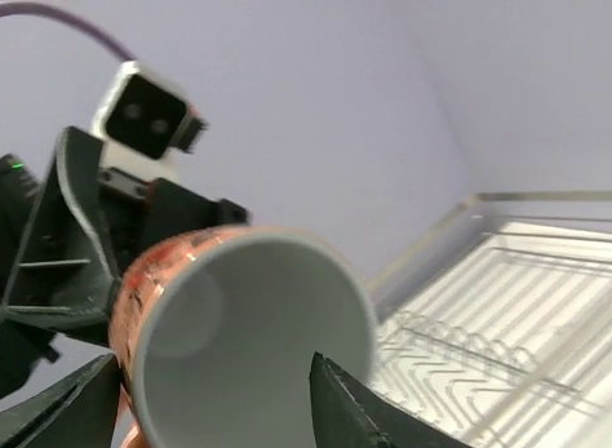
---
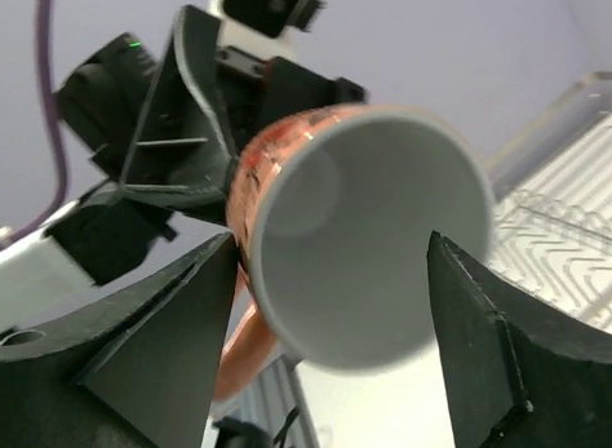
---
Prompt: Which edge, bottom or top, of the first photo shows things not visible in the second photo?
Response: Top

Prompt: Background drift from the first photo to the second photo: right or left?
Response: Right

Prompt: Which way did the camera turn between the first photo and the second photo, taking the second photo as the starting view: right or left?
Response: Right

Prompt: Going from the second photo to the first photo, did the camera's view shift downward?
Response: No

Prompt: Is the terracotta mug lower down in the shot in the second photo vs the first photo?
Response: No

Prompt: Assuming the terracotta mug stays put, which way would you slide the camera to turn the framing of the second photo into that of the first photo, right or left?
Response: Right

